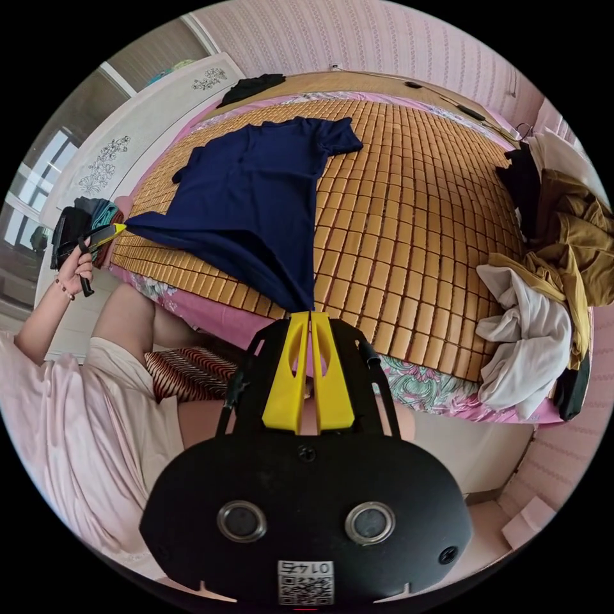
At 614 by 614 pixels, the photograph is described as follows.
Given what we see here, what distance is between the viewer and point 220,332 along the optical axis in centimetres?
30.0

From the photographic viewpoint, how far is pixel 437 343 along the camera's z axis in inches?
7.94

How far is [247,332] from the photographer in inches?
10.72

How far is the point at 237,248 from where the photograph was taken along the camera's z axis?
26.4cm

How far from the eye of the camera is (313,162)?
0.298m

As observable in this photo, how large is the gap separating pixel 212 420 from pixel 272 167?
1.576 ft

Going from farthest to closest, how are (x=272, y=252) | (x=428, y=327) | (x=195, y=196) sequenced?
(x=195, y=196)
(x=272, y=252)
(x=428, y=327)

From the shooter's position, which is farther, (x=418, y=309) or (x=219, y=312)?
(x=219, y=312)

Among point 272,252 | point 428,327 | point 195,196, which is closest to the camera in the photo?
point 428,327

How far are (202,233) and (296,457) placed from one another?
0.358 metres

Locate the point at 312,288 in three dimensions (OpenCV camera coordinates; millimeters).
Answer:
(5, -35, 245)

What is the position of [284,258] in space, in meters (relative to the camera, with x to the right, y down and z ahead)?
(-0.037, -0.085, 0.264)

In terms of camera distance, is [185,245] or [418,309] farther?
[185,245]

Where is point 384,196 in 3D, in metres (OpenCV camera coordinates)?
(0.129, -0.201, 0.253)

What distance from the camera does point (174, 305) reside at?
0.337 meters

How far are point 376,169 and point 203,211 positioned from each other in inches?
14.78

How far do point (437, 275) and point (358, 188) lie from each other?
201mm

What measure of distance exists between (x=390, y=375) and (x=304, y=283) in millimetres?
173

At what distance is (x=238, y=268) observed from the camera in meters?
0.274

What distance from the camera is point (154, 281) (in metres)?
0.344

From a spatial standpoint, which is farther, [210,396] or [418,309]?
[210,396]

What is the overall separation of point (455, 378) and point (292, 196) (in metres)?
0.395

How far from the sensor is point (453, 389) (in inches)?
7.56
